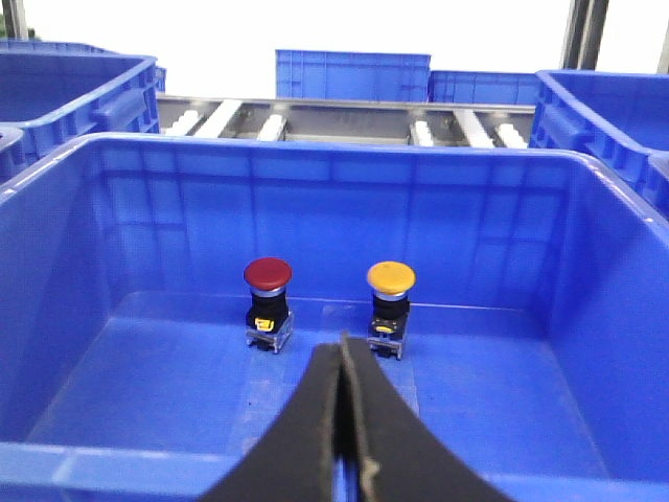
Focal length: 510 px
Operator: What's the distance to the dark red domed button at (267, 274) from the camera position?
Robot: 0.405 m.
Operator: Compared with the surface at (333, 296), is the surface at (167, 108) closer to the camera? Answer yes or no.
Robot: No.
Operator: camera to the surface at (184, 321) distance pls
Robot: 0.457 m.
Operator: Say which is nearer to the lens: the surface at (59, 124) or the surface at (225, 429).
Robot: The surface at (225, 429).
